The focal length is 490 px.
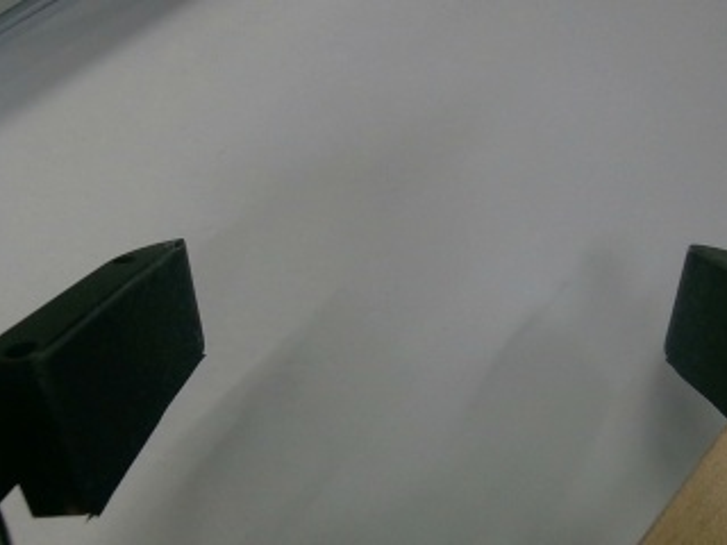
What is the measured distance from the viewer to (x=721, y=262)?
0.07 m

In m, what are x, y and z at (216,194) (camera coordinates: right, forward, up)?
(-0.041, 0.144, 0.022)

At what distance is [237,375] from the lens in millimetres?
120

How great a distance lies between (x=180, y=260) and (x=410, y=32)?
0.12m

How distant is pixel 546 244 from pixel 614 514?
0.06 meters

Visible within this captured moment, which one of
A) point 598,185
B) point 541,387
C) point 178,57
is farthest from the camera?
point 178,57

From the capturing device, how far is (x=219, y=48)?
17.0 cm

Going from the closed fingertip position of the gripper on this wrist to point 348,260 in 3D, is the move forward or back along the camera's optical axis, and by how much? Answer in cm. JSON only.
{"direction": "forward", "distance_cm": 1.9}

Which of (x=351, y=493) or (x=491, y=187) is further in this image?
(x=491, y=187)

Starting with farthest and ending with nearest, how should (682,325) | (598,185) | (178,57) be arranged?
1. (178,57)
2. (598,185)
3. (682,325)

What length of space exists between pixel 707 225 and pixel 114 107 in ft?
0.59

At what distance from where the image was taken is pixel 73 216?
0.15 m

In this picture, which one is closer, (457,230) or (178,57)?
(457,230)

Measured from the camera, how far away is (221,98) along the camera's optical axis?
160 millimetres

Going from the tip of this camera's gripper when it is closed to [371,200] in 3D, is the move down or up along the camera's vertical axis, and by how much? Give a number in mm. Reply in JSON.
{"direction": "up", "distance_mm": 22}

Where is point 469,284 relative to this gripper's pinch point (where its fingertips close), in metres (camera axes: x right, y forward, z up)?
(0.008, 0.012, -0.001)

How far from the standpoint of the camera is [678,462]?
9.9cm

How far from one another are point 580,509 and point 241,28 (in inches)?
6.91

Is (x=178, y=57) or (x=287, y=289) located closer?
(x=287, y=289)

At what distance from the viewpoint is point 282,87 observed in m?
0.16

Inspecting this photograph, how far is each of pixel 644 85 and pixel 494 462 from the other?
118 mm

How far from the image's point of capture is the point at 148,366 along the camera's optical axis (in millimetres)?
79

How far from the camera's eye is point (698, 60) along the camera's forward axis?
14.2 cm

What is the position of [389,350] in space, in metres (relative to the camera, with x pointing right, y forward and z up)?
(0.006, 0.118, -0.019)

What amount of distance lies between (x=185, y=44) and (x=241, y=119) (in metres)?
0.04

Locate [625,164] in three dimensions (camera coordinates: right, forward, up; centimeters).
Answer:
(7.2, 13.1, 3.0)

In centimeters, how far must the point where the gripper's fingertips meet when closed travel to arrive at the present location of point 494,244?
2.4
